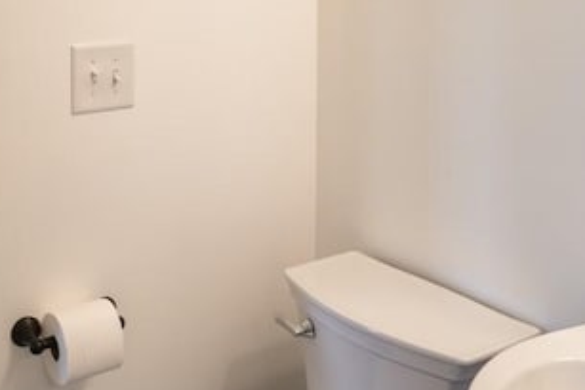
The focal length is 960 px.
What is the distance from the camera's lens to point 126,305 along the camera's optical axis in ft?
5.68

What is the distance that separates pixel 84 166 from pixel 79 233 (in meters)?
0.12

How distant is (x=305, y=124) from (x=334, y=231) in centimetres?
22

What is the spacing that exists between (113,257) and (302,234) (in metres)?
0.44

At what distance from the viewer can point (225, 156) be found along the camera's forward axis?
182 centimetres

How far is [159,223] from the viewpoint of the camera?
1.75 m

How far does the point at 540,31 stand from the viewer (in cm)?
149

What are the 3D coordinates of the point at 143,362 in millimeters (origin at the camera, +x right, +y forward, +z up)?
(-276, 1782, -310)

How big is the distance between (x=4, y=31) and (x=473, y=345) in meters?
0.87

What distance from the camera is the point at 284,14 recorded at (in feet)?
6.10

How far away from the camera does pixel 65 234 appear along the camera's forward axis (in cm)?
162

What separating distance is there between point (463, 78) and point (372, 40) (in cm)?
23

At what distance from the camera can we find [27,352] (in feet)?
5.28

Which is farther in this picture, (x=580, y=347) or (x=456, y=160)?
(x=456, y=160)

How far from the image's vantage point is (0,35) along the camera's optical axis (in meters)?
1.48

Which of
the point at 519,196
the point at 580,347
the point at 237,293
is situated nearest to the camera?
the point at 580,347

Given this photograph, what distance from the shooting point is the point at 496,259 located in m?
1.62

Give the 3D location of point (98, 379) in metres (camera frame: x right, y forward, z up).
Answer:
(-0.35, 1.72, -0.33)

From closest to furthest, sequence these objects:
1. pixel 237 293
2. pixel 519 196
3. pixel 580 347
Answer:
pixel 580 347 < pixel 519 196 < pixel 237 293

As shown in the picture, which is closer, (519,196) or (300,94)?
(519,196)

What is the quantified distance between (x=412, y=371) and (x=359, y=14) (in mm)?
687

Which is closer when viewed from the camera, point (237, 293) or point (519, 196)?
point (519, 196)

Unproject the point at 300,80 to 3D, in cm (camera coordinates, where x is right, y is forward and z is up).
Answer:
(1, 191, 23)
